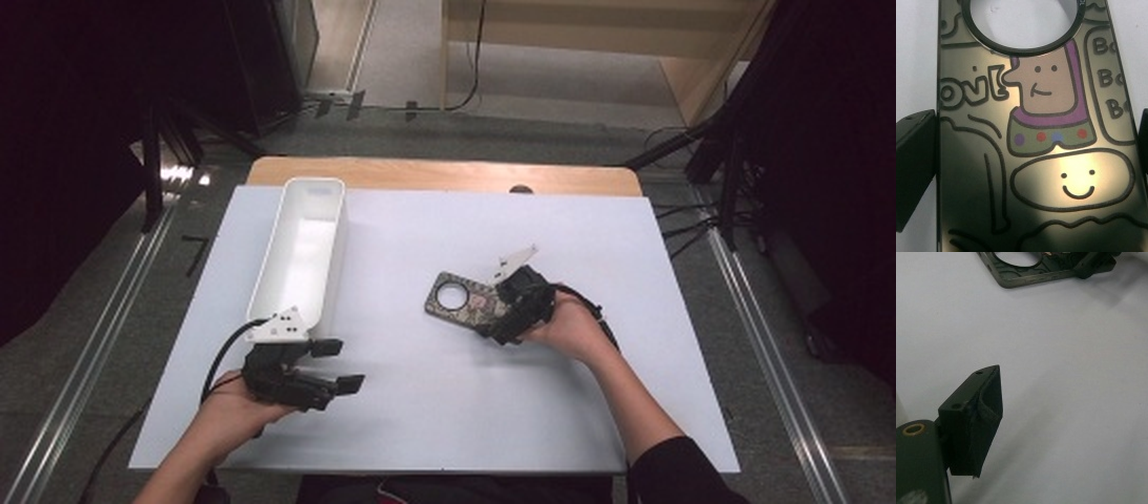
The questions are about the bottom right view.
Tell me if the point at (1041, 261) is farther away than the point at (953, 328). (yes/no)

yes

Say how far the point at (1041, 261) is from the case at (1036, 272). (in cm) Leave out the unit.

2.1

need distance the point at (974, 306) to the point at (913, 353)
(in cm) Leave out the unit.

6.8

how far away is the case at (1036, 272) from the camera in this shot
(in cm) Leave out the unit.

23.4

